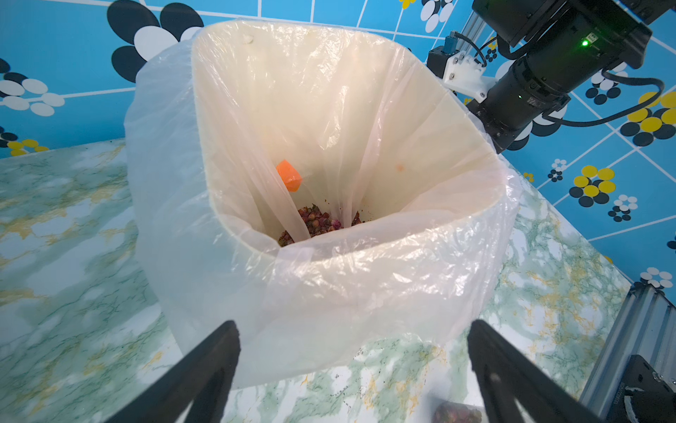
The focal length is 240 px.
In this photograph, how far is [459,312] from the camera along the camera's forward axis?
154 mm

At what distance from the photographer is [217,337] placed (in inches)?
3.31

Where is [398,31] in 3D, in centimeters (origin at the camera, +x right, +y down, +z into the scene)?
(12.1, -38.8, 58.5)

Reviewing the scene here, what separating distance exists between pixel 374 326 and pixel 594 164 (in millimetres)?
751

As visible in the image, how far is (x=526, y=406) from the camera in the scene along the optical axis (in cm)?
6.4

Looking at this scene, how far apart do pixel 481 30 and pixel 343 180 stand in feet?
2.24

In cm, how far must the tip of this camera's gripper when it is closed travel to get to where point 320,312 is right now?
2.6

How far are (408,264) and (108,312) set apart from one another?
365mm

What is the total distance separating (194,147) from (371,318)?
0.13 meters

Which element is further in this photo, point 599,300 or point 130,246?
point 599,300

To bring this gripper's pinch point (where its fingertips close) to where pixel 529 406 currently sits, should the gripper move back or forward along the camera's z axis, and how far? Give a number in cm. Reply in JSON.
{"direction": "back", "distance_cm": 3.2}

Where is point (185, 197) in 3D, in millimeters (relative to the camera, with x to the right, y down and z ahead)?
(-78, -1, 112)

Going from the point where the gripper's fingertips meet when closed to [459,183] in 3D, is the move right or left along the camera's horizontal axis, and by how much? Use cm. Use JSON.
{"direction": "right", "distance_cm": 8.7}

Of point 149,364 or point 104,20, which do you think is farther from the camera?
point 104,20

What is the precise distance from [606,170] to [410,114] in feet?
2.06

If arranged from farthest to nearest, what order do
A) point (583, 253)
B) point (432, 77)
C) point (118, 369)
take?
point (583, 253), point (118, 369), point (432, 77)

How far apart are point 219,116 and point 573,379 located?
24.04 inches

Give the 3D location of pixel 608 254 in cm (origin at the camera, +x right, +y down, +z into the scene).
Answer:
(66.3, 13.5, 60.5)

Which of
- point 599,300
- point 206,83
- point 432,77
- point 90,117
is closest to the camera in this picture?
point 206,83

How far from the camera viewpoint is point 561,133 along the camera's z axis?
612mm

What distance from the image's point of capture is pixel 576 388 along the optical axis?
0.38m

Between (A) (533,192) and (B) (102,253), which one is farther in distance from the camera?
(A) (533,192)

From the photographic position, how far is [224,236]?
103 mm

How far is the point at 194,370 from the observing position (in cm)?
7.2

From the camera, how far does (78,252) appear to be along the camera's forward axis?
0.30 meters

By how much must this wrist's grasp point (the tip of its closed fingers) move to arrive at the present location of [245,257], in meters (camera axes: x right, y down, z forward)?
(-0.045, -0.027, 0.007)

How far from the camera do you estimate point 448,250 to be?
13.6 cm
